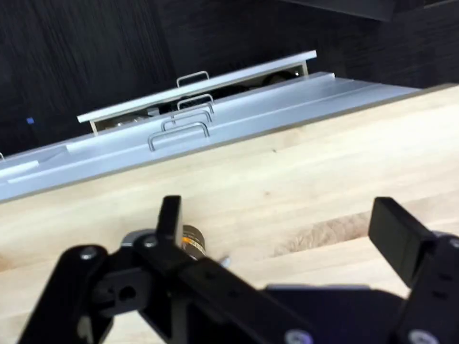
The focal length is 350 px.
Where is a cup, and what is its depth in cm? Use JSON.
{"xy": [193, 241], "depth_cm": 50.3}
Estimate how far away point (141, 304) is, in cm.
11.6
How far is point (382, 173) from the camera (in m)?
0.504
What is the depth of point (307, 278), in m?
0.562
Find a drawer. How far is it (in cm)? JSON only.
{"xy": [195, 88], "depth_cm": 110.9}
